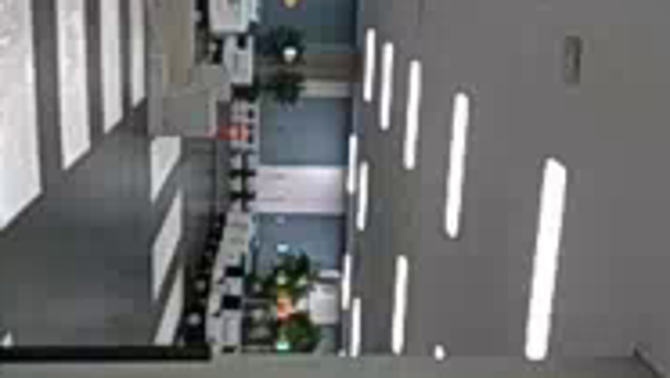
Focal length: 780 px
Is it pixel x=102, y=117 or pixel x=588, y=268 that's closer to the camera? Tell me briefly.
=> In the comparison between pixel x=102, y=117 and pixel x=588, y=268, the closer to the camera is pixel x=588, y=268.
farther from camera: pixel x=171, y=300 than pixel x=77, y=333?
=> Yes
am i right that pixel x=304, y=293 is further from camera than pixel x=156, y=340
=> Yes
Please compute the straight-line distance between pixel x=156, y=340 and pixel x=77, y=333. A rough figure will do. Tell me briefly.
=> Taking depth into account, pixel x=156, y=340 and pixel x=77, y=333 are 3.0 m apart.
